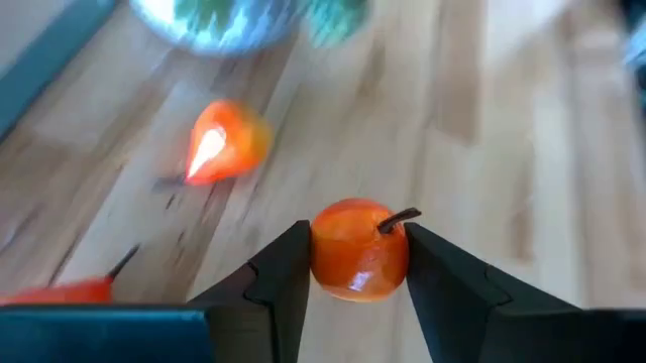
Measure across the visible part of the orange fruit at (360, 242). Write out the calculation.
True span ≈ 3.0 cm
Endpoints: (349, 300), (369, 200)
Span in pixels = sqrt((369 - 349)^2 + (300 - 200)^2) = 102 px
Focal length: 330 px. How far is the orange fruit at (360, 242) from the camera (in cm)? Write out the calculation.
Distance from the camera = focal length * true span / span in pixels = 330 * 3.0 / 102 = 9.7 cm
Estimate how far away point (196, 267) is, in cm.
13.2
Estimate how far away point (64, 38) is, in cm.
14.2
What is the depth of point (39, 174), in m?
0.123
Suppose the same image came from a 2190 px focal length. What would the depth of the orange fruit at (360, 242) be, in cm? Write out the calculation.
Distance from the camera = focal length * true span / span in pixels = 2190 * 3.0 / 102 = 64.4 cm
